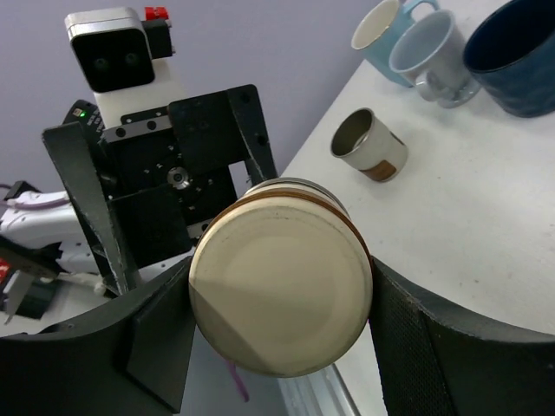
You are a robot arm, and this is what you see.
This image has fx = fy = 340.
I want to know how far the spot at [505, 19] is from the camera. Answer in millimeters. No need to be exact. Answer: 344 mm.
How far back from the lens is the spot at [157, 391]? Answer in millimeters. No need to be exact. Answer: 88 mm.
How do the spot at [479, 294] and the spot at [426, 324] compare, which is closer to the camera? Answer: The spot at [426, 324].
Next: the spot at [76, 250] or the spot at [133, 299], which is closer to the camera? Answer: The spot at [133, 299].
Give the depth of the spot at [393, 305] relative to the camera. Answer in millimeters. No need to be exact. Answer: 100 mm.
